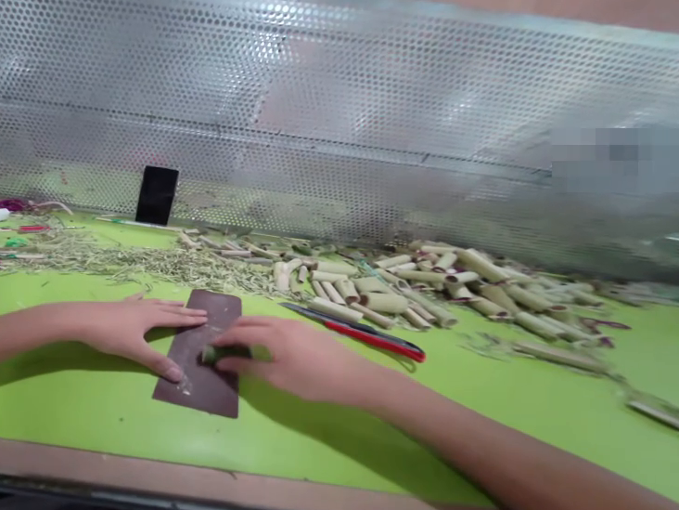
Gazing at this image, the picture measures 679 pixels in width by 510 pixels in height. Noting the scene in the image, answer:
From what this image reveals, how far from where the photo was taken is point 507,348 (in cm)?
57.6

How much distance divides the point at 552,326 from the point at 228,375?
21.13 inches

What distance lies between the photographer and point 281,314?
43.9 cm

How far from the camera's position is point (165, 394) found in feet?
0.73

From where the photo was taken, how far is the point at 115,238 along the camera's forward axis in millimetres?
461

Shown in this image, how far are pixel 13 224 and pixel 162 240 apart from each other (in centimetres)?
29.8

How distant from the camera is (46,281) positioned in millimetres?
270

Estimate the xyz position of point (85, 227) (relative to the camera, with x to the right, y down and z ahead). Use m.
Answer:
(-0.468, -0.084, 0.458)

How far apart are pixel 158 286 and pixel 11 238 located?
29.0 centimetres

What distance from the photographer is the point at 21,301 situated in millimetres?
221

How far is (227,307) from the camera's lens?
0.40m

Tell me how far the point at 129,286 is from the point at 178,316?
12.0 cm

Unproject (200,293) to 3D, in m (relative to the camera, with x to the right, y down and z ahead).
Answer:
(-0.177, 0.074, 0.398)

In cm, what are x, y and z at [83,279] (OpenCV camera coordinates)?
(-32.3, 4.3, 31.0)

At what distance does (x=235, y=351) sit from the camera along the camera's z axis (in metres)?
0.30

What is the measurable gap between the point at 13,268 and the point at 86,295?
13.3 centimetres

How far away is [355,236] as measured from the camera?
0.89 meters
